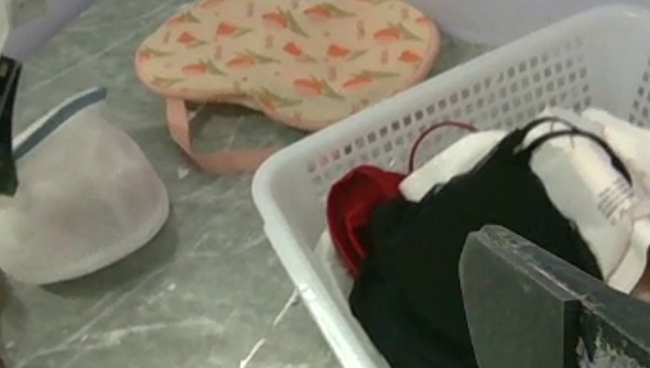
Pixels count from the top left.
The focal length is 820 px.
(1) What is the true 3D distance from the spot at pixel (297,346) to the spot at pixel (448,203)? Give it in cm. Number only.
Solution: 16.2
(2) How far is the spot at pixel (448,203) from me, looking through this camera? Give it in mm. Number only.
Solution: 562
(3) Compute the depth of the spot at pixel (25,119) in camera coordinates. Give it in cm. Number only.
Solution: 88.4
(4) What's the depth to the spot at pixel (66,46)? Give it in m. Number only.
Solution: 0.973
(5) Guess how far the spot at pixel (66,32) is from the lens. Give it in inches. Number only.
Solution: 39.1
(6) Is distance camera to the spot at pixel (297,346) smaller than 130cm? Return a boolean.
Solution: true
